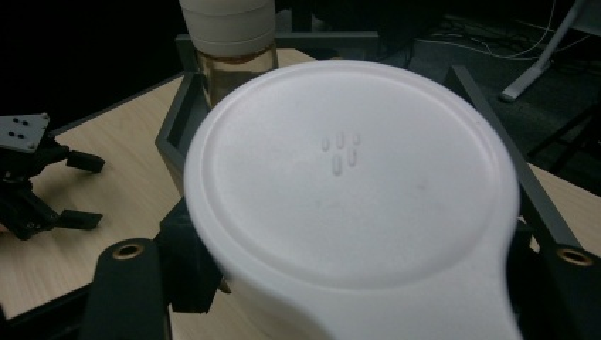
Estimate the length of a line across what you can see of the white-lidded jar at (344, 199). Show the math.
Physical size ≈ 7.7 cm
Edges: (186, 199), (518, 199)
Apparent size = 518 − 186 = 332 px
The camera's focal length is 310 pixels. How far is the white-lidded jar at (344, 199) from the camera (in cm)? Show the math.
Depth = focal length × physical size / apparent size = 310 × 7.7 / 332 = 7.2 cm
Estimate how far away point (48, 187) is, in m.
0.411
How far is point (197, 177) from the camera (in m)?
0.077
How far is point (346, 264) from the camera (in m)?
0.063
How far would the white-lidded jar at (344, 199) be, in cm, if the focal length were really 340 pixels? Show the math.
Depth = focal length × physical size / apparent size = 340 × 7.7 / 332 = 7.9 cm
